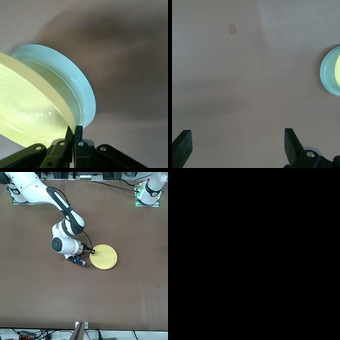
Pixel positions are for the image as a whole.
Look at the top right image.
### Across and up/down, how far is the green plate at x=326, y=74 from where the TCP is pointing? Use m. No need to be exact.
0.27 right, then 0.02 up

